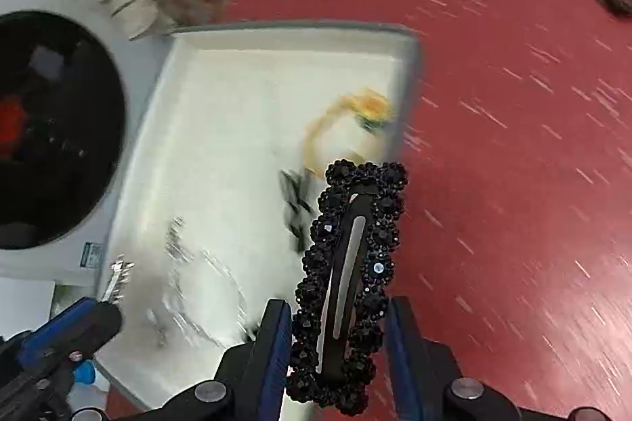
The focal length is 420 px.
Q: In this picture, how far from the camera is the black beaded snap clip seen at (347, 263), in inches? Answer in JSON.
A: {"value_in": 4.9}
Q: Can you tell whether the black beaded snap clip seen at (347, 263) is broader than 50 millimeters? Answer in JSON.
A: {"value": false}
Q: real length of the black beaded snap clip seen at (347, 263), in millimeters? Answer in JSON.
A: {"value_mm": 79}
